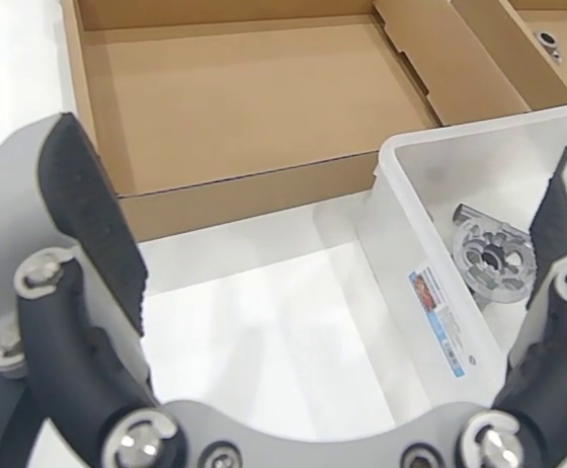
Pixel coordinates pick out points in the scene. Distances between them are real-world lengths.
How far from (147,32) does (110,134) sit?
118mm

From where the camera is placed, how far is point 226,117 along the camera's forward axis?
0.399 m

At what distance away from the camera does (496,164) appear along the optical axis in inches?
15.04

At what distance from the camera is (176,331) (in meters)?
0.321

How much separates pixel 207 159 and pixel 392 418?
21.8 cm

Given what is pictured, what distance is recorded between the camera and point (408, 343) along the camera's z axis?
13.14 inches

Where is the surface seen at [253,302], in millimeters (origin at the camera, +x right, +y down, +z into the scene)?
(-20, 44, 338)

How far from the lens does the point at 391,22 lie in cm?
46.2

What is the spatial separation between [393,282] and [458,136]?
10.8 centimetres

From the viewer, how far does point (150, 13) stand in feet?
1.345

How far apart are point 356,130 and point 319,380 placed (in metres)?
0.211

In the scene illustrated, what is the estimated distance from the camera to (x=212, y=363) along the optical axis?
1.039 ft

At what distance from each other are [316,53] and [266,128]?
114 millimetres

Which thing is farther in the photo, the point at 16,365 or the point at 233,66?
the point at 233,66

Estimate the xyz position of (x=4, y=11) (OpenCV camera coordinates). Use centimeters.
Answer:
(-25.5, -19.7, 40.6)

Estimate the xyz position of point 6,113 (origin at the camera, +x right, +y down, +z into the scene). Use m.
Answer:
(-0.215, -0.091, 0.363)

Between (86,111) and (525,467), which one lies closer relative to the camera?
(525,467)

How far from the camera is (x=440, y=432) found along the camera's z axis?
6.9cm

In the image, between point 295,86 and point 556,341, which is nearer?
point 556,341

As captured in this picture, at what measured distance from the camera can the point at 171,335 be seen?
31.9 cm

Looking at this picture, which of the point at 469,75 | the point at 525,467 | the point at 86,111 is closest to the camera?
the point at 525,467

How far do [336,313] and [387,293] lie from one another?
0.122 feet

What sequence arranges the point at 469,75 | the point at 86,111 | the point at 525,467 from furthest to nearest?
the point at 469,75 > the point at 86,111 > the point at 525,467
